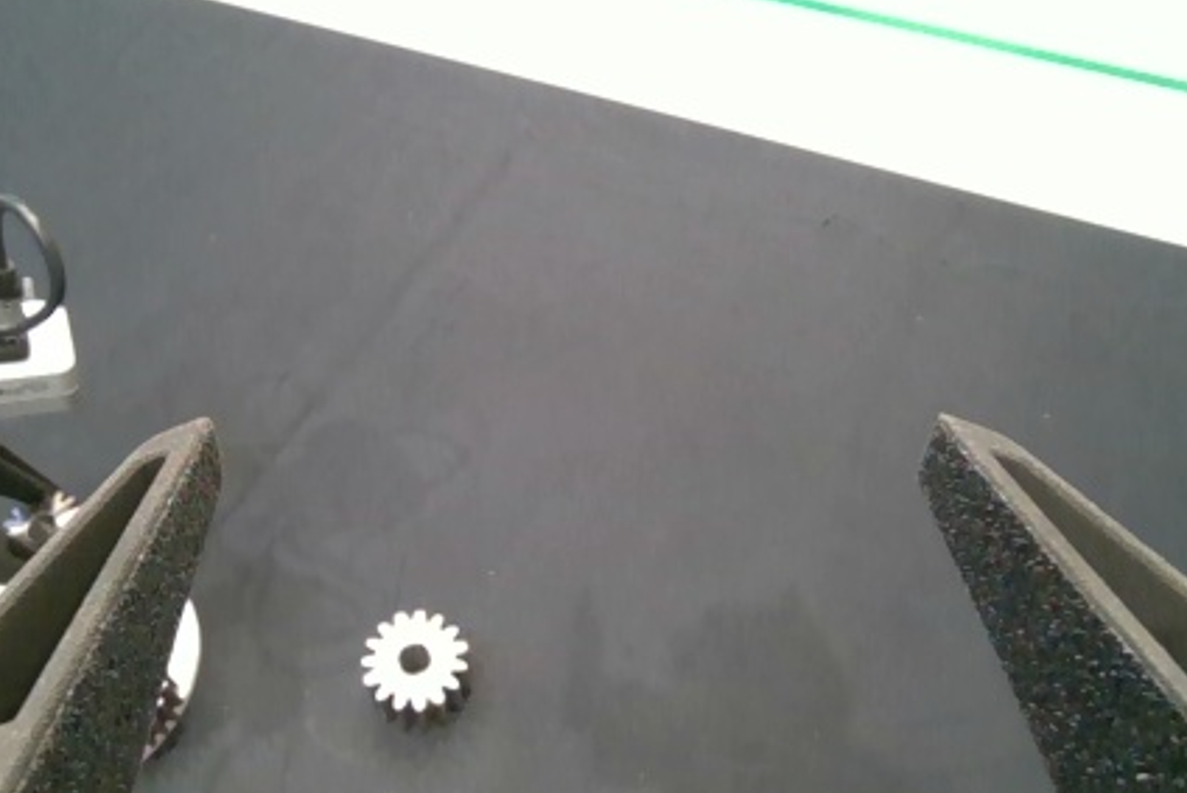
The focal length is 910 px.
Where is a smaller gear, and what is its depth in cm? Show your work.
Location: (415, 668)
Endpoints: (415, 612), (415, 724)
Size in the image = 724 − 612 = 112 px
Actual size ≈ 5.4 cm
Depth = focal length × actual size ÷ size in the image = 910 × 5.4 ÷ 112 = 43.9 cm
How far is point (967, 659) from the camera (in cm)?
45.5
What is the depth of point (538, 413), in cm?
55.0
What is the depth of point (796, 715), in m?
0.444
